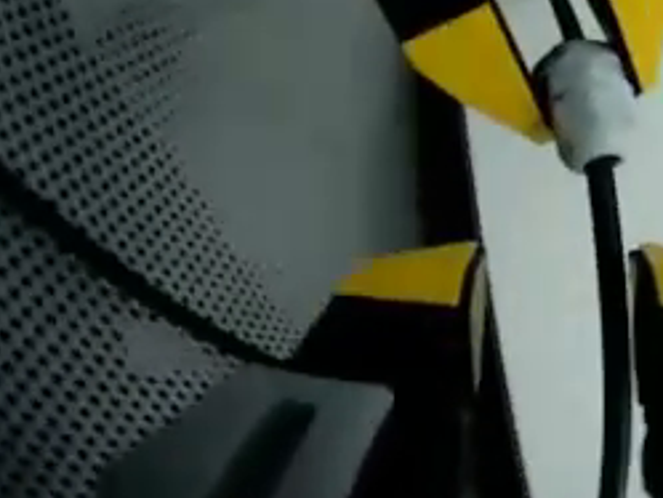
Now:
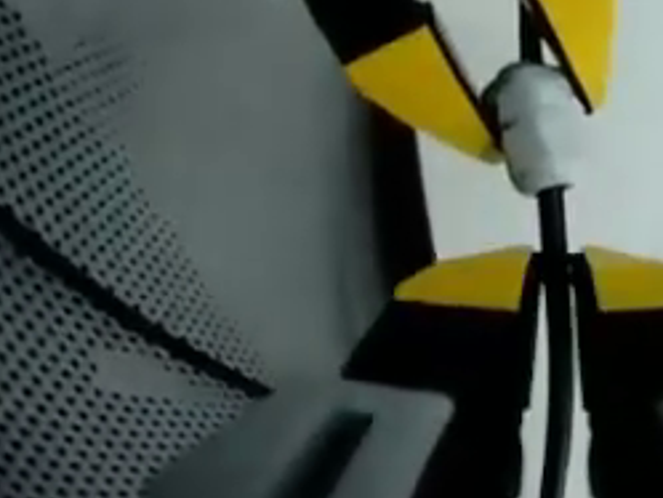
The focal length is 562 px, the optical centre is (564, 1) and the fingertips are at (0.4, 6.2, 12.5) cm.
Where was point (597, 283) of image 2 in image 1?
[659, 278]
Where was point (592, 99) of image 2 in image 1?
[643, 81]
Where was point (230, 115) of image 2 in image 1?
[273, 92]
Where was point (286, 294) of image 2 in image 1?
[325, 275]
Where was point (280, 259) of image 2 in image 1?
[320, 239]
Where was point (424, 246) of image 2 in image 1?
[469, 224]
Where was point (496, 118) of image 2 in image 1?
[547, 92]
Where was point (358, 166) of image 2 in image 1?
[402, 144]
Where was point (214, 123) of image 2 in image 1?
[256, 100]
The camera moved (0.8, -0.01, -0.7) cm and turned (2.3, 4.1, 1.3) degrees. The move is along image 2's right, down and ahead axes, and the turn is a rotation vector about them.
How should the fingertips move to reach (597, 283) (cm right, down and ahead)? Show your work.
Match in image 1: (659, 278)
Lens distortion: too large to triangulate
Depth ≈ 9.3 cm
Right of the camera ≈ 0.6 cm
Down from the camera ≈ 5.2 cm
Offset = (right, down, depth) - fingertips = (0.6, 5.2, 9.3) - (0.4, 6.2, 12.5) = (0.2, -1.0, -3.2) cm
If I closed now, would that point be between the fingertips? maybe
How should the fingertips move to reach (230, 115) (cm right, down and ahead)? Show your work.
Match in image 1: (273, 92)
Lens distortion: too large to triangulate
Depth ≈ 24.6 cm
Right of the camera ≈ -17.0 cm
Down from the camera ≈ 5.8 cm
Offset = (right, down, depth) - fingertips = (-17.0, 5.8, 24.6) - (0.4, 6.2, 12.5) = (-17.4, -0.4, 12.1) cm
If I closed now, would that point be between the fingertips? no
